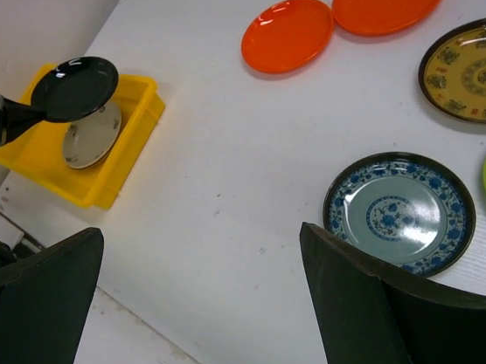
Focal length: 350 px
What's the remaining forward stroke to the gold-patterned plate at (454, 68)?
around 30.0 cm
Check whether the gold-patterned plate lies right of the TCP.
yes
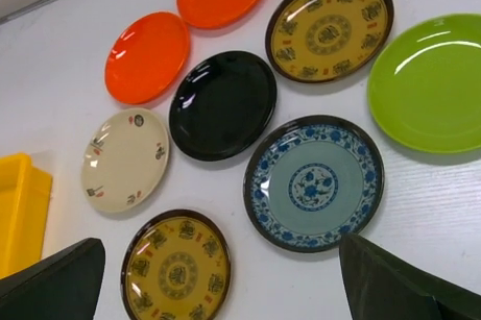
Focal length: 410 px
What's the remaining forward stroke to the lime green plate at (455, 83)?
around 26.0 cm
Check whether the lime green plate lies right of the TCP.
yes
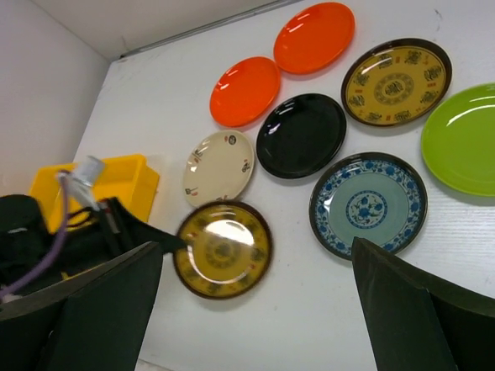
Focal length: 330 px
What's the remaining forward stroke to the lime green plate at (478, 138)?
around 23.7 cm
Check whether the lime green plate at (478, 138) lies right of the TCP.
yes
